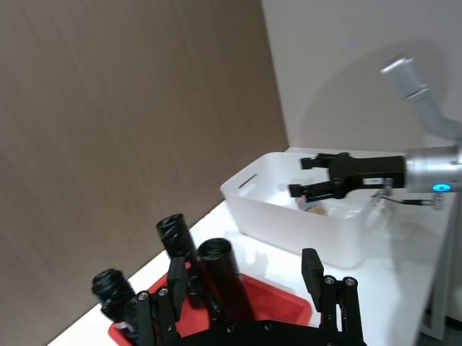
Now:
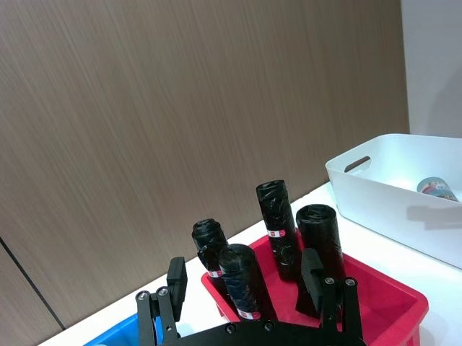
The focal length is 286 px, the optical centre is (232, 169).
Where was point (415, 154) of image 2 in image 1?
[293, 169]
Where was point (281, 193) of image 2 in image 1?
[182, 227]
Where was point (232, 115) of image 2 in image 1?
[124, 149]
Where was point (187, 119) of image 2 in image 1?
[73, 158]
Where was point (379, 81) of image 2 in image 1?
[259, 103]
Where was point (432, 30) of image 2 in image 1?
[294, 62]
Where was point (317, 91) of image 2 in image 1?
[207, 117]
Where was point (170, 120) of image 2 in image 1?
[53, 162]
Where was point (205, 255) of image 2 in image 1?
[109, 309]
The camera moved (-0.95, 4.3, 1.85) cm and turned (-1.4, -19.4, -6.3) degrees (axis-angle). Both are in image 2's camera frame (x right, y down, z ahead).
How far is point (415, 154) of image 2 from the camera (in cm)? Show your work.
Same point in image 1: (293, 169)
Lens distortion: small
With the camera's turn undone = (293, 169) rotated by (1.4, 19.4, 6.3) degrees = (407, 175)
Parallax in y = 175 - 154 = 21 px
Pixels from centre = 175 - 169 = 6 px
Depth = (focal length × move down - pixels from centre × move ahead) / parallax = (286 × 4.3 - 6 × 1.85) / 21 = (1229.8 - 11.1) / 21 = 1218.7 / 21 = 58.0 cm
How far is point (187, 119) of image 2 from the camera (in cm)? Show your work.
Same point in image 1: (73, 158)
Lens distortion: small
With the camera's turn undone = (73, 158) rotated by (1.4, 19.4, 6.3) degrees = (185, 142)
Parallax in y = 142 - 119 = 23 px
Pixels from centre = 142 - 169 = -27 px
Depth = (focal length × move down - pixels from centre × move ahead) / parallax = (286 × 4.3 - (-27) × 1.85) / 23 = (1229.8 - (-49.95)) / 23 = 1279.75 / 23 = 55.6 cm
